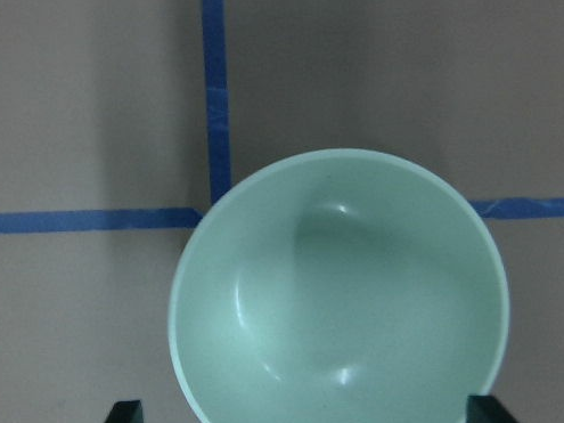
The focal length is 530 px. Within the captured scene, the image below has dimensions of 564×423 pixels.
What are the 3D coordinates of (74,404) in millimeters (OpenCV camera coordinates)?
(-102, 95, 255)

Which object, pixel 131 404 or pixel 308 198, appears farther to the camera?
pixel 308 198

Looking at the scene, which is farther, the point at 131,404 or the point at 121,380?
the point at 121,380

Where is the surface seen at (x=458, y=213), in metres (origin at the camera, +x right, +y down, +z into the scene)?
(0.069, 0.001, 0.211)

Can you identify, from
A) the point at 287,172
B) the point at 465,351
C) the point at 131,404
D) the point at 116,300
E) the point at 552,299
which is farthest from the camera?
the point at 552,299

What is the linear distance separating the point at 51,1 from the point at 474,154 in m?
0.207

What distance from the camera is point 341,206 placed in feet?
0.804

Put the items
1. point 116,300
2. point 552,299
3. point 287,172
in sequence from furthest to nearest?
1. point 552,299
2. point 116,300
3. point 287,172

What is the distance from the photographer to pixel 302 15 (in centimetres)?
24.3

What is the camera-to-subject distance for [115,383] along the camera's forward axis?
25.7cm

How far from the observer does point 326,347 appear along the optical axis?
25.7cm

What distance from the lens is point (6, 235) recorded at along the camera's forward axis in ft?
0.788

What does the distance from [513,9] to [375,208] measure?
114mm

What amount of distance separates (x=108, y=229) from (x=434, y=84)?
0.168 metres

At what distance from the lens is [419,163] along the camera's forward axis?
0.850 feet

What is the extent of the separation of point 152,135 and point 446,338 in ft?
0.532

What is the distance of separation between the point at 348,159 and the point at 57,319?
158mm

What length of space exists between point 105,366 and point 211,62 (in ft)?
0.507

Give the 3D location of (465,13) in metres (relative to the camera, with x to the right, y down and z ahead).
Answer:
(0.085, -0.092, 0.251)

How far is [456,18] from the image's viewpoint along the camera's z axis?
25.1 cm

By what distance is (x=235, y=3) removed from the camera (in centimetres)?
23.9

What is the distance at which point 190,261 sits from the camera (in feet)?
0.634

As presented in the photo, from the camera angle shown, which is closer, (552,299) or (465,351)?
(465,351)
